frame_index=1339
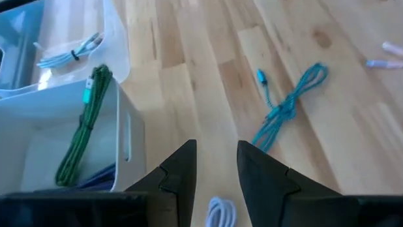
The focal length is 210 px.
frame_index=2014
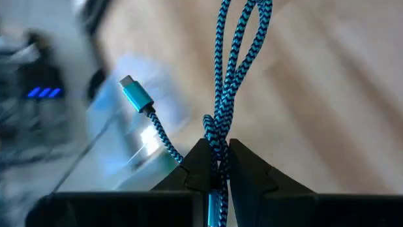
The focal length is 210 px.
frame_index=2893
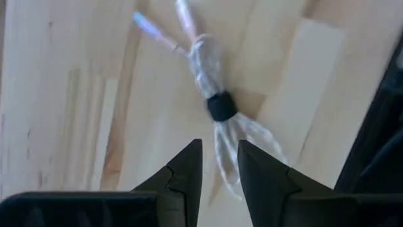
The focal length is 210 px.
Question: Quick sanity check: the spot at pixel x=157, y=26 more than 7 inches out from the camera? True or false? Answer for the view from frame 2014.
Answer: True

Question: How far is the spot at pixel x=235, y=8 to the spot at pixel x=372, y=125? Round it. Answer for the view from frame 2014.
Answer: The spot at pixel x=235, y=8 and the spot at pixel x=372, y=125 are 8 inches apart.

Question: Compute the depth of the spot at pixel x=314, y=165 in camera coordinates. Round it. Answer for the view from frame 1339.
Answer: In camera coordinates, the spot at pixel x=314, y=165 has a depth of 9 inches.

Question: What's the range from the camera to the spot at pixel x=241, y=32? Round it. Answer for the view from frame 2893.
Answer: From where the picture was taken, the spot at pixel x=241, y=32 is about 7 inches away.

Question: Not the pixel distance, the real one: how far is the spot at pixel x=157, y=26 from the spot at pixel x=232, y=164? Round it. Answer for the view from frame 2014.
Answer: Measured point to point, the spot at pixel x=157, y=26 and the spot at pixel x=232, y=164 are 15 inches apart.

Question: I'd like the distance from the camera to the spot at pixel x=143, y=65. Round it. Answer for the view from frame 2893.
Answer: The estimated depth of the spot at pixel x=143, y=65 from the camera is 7 inches.

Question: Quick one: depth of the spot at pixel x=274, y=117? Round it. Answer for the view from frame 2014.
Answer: Relative to the camera, the spot at pixel x=274, y=117 sits at a depth of 10 inches.

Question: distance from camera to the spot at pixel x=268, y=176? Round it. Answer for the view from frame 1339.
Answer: In camera coordinates, the spot at pixel x=268, y=176 has a depth of 3 inches.

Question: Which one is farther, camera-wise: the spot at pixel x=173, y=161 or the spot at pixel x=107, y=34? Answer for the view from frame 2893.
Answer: Out of the spot at pixel x=173, y=161 and the spot at pixel x=107, y=34, the one further from the camera is the spot at pixel x=107, y=34.

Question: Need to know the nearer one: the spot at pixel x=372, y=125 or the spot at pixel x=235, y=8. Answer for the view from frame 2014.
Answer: Measured from the camera, the closer of the spot at pixel x=372, y=125 and the spot at pixel x=235, y=8 is the spot at pixel x=372, y=125.

